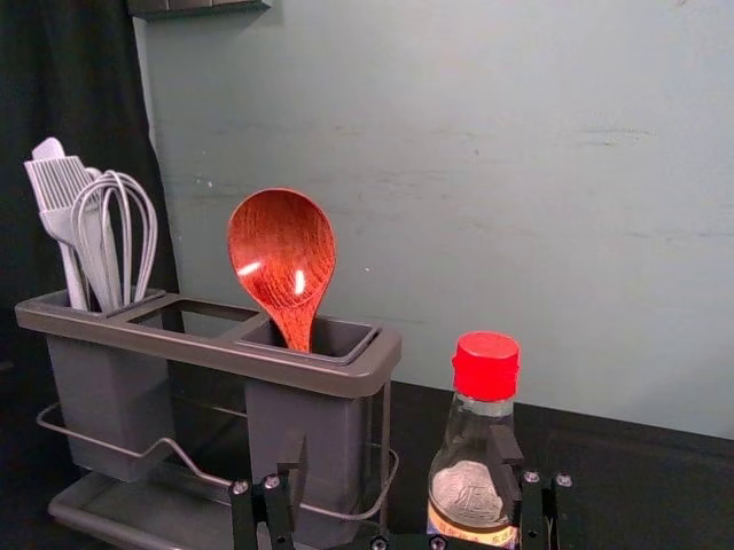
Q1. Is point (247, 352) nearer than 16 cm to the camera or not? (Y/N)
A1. N

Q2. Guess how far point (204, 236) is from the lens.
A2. 90.9 cm

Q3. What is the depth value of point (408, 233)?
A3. 77.5 cm

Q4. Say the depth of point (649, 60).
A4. 60.8 cm

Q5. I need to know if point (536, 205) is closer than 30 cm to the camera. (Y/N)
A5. N

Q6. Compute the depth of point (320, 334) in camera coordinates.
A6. 26.3 cm

